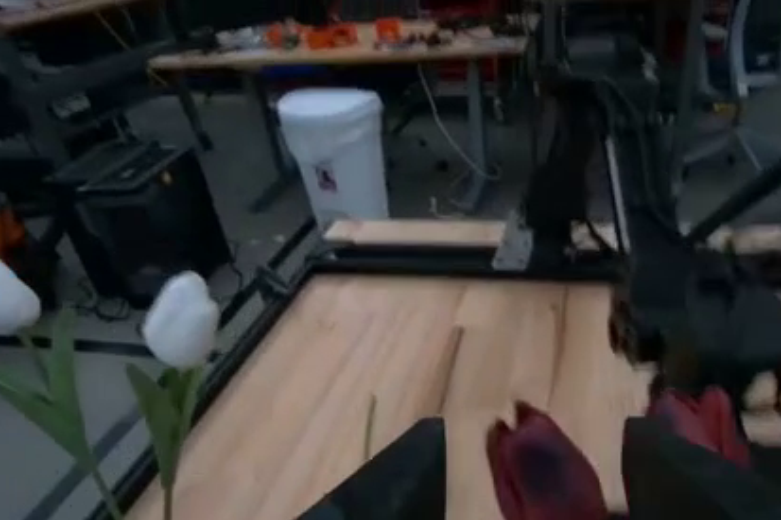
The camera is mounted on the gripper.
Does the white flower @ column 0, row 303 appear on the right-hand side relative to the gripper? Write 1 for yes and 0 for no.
0
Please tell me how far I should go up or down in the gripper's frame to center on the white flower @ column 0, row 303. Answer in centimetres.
The TCP, moving up or down in the gripper's own frame to center on the white flower @ column 0, row 303, needs to go 4.8cm down.
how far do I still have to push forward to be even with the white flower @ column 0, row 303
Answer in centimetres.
Counting only the direction the gripper points, the white flower @ column 0, row 303 is ahead of the jaw tips by 24.3cm.
